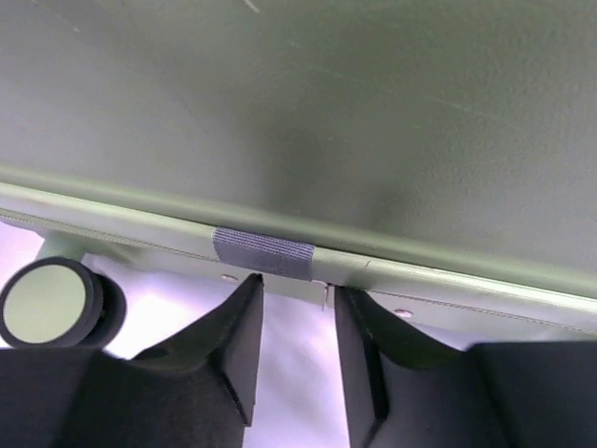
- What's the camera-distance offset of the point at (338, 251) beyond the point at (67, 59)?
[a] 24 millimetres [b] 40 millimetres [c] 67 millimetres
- [b] 40 millimetres
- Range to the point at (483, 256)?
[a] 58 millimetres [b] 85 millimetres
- [b] 85 millimetres
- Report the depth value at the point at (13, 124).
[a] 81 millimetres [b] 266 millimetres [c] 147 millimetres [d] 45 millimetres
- [a] 81 millimetres
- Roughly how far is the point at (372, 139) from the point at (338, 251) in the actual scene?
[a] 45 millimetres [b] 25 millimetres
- [a] 45 millimetres
